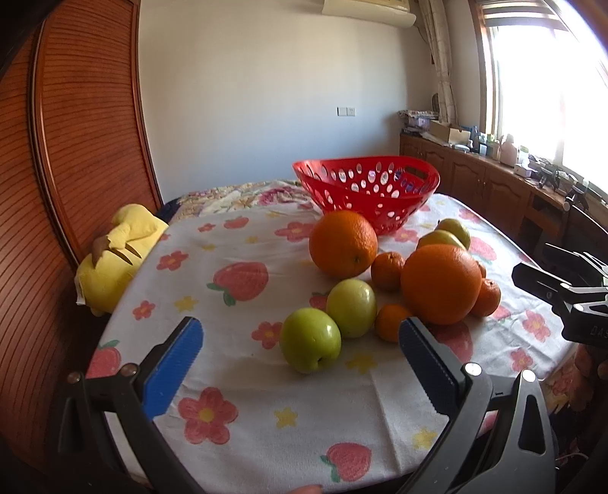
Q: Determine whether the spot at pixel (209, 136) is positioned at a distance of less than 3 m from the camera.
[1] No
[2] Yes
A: [2]
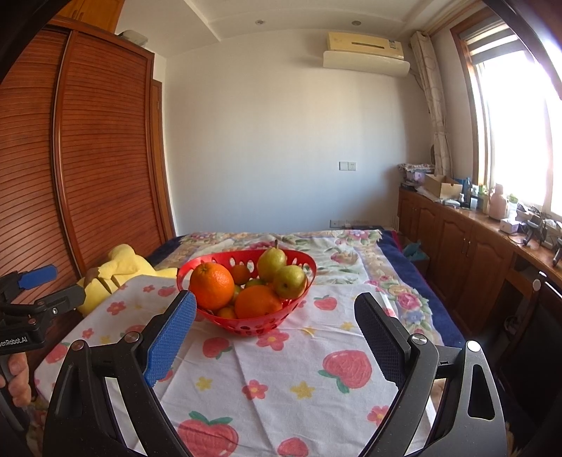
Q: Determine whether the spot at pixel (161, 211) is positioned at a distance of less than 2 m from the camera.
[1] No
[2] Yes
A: [2]
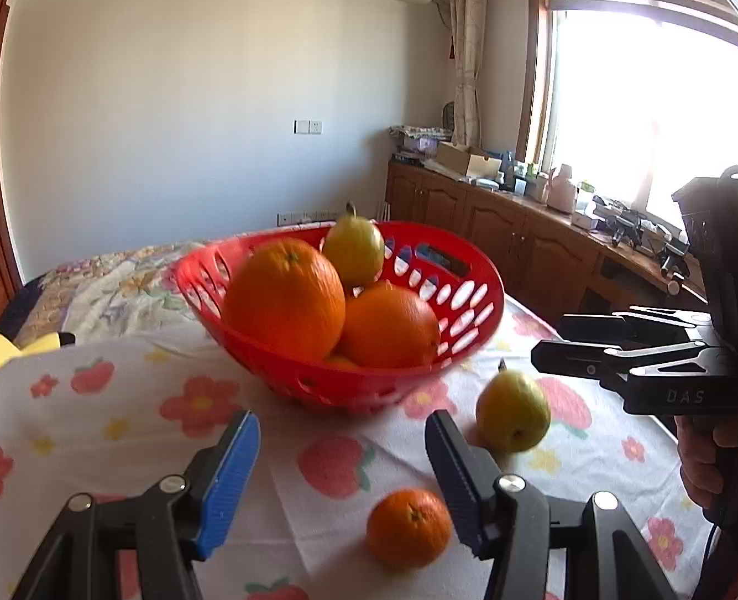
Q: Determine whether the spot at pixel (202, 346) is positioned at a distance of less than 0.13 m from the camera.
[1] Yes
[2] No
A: [2]
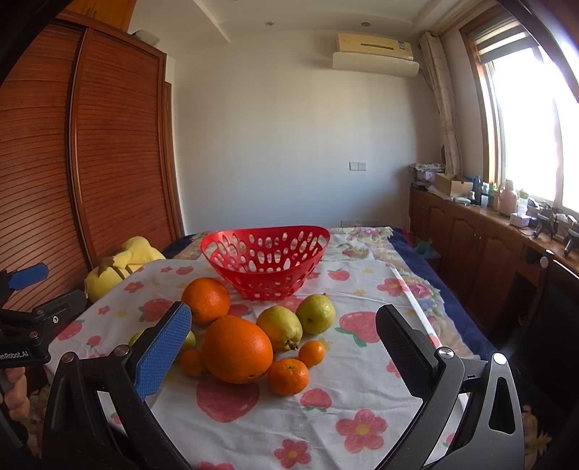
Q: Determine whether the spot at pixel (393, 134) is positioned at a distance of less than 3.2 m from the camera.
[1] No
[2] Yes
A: [2]
